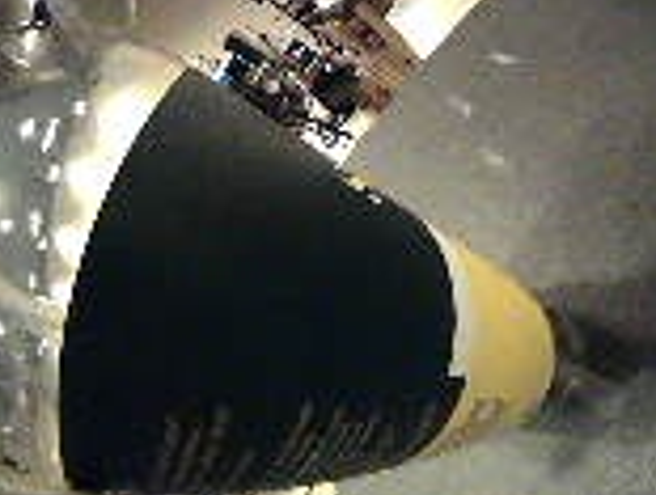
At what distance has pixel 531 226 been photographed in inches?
6.80

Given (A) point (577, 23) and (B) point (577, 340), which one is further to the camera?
(A) point (577, 23)

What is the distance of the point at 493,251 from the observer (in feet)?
0.632

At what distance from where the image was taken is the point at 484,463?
0.484ft

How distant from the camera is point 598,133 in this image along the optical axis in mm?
146

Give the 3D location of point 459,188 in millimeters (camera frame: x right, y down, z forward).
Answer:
(105, -49, 241)

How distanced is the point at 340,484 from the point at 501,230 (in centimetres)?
25.3

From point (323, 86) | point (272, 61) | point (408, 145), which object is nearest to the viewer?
point (408, 145)

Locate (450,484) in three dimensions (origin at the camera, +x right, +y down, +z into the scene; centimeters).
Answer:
(6.4, 15.1, 16.1)

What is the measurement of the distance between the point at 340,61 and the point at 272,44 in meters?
2.004

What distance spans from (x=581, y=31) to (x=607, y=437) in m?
0.312

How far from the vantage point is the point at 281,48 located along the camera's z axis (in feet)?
14.891

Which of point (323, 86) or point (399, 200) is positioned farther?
point (323, 86)

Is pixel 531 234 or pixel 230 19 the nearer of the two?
pixel 531 234

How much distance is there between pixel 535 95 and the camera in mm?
203

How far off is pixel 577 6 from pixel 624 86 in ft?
0.456

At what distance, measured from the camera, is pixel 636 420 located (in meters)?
0.086

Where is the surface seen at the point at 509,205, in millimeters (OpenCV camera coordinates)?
(123, -30, 192)

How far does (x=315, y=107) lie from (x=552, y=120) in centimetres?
332.6

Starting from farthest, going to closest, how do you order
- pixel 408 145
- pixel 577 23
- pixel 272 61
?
pixel 272 61, pixel 408 145, pixel 577 23

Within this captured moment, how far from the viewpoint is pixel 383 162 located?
361 mm

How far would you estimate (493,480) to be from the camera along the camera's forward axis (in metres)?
0.139

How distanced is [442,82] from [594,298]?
299 millimetres
